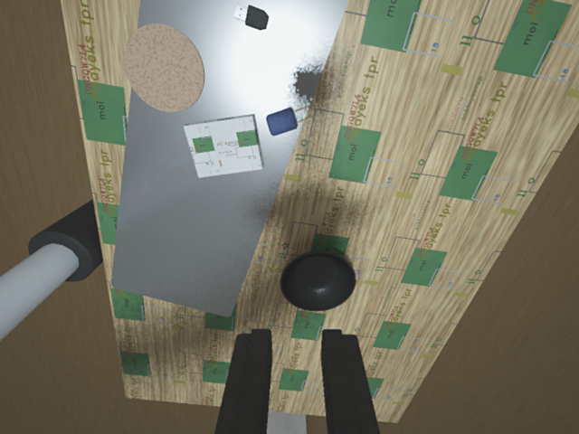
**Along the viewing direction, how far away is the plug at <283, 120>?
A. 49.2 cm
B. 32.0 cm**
B. 32.0 cm

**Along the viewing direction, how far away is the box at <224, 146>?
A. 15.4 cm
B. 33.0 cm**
B. 33.0 cm

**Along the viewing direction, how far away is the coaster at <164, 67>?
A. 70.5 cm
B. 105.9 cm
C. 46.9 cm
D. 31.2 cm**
D. 31.2 cm

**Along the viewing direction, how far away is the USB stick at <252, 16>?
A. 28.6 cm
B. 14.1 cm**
A. 28.6 cm

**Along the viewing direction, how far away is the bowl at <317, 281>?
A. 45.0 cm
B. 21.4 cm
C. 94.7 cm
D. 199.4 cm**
A. 45.0 cm

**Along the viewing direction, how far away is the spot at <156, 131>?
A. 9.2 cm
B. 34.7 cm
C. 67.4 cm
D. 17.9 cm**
B. 34.7 cm

